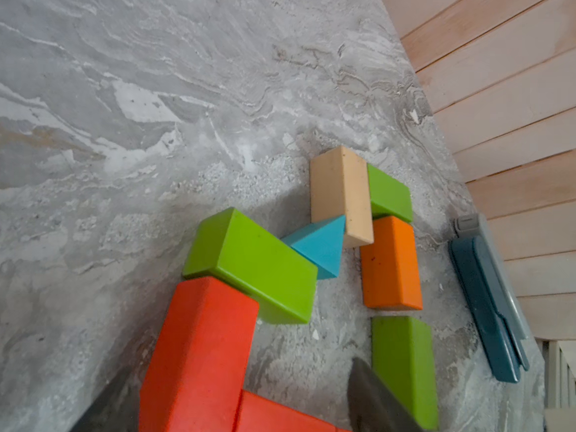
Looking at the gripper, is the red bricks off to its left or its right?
left
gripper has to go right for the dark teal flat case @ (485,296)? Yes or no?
yes
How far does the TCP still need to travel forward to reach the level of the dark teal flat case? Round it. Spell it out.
twenty centimetres
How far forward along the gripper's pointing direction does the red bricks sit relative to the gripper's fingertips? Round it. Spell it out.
two centimetres
